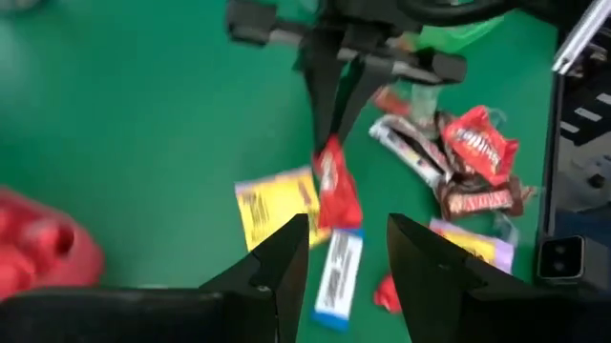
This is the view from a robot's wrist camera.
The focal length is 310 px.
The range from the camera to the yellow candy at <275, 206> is 12 inches.
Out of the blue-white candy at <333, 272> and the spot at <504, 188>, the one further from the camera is the spot at <504, 188>.
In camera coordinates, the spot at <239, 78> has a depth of 14 inches.
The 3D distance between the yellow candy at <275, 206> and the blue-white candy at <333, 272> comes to 3 inches.
